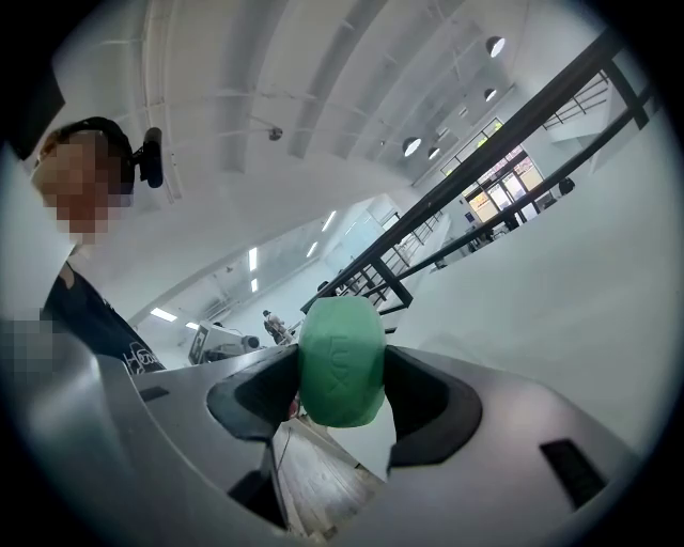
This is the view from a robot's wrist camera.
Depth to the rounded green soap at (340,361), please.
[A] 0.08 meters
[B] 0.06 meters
A

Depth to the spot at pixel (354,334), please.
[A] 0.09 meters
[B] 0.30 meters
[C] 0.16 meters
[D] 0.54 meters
A

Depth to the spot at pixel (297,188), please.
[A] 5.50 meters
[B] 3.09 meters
B

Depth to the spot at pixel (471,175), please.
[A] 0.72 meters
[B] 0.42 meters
B

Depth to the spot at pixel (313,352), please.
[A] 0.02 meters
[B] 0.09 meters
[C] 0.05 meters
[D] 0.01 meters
B

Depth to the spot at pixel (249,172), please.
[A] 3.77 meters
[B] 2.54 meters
B

